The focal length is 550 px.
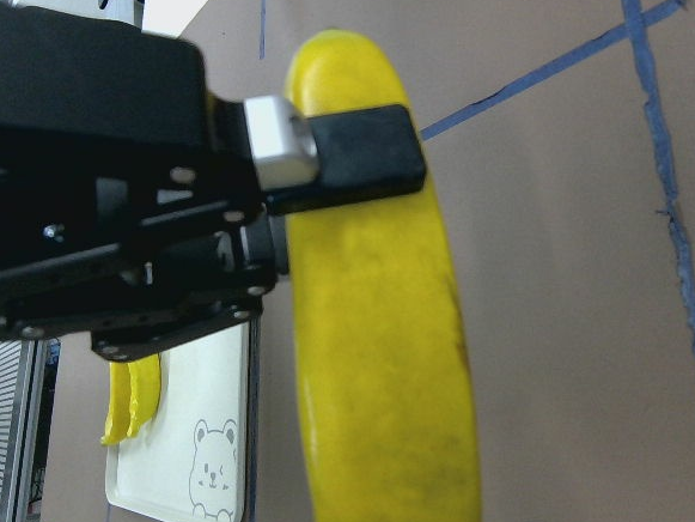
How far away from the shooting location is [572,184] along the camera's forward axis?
320 mm

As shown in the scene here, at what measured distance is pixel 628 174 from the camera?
29.5 centimetres

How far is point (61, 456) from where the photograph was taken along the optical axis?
1.017 metres

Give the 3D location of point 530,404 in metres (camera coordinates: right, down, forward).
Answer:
(0.105, 0.082, 0.320)

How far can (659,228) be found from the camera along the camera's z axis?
279 millimetres

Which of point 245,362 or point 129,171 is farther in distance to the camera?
point 245,362

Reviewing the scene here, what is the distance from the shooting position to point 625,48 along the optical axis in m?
0.307

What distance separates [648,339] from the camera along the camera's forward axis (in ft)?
0.905

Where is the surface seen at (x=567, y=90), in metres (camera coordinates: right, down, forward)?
(0.132, -0.103, 0.331)

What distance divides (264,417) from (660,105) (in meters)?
0.412

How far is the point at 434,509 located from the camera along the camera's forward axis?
0.127m

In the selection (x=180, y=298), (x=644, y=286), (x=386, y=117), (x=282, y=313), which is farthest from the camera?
(x=282, y=313)

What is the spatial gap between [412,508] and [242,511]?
1.495 ft

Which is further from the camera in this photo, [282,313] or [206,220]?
[282,313]

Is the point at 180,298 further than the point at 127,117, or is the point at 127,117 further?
the point at 180,298

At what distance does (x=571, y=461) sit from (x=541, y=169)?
167 mm

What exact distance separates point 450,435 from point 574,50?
0.285 m

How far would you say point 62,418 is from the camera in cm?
105.2

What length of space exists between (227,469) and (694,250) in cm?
46.4

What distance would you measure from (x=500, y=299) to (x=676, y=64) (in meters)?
0.159

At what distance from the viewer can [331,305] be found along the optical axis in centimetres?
13.6

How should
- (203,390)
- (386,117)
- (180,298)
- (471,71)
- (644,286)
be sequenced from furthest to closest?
(203,390)
(471,71)
(644,286)
(180,298)
(386,117)

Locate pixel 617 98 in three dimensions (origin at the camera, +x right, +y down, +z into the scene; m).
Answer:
(0.150, -0.090, 0.306)
